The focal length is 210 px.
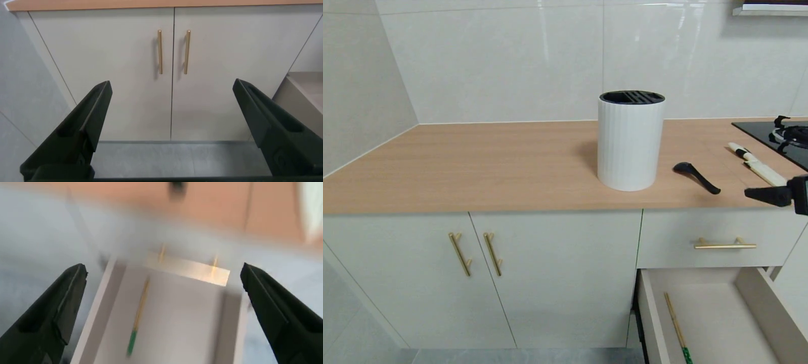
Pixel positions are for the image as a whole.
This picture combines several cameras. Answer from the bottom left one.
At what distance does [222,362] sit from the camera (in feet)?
1.740

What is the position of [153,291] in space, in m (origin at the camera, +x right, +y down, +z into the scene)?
(-0.024, 0.059, 0.641)

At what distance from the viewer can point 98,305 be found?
48.5 cm

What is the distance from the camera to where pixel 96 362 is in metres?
0.572

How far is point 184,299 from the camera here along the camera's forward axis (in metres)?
0.636

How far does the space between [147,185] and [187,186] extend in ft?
0.167

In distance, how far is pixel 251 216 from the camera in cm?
25.6

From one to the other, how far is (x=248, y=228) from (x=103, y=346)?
1.663ft

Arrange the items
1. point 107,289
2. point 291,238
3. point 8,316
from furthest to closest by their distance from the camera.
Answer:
1. point 8,316
2. point 107,289
3. point 291,238

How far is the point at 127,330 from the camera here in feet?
2.003

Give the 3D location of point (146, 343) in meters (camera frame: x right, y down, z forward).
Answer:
(-0.046, 0.208, 0.607)

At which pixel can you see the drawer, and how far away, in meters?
(226, 345), 0.533 meters

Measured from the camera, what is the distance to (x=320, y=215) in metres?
0.261

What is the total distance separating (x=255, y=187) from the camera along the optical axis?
0.903 feet

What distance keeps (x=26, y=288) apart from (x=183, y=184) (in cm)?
103.2

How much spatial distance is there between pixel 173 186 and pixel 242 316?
0.359m

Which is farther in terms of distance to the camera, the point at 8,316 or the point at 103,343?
the point at 8,316

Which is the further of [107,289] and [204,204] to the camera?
[107,289]
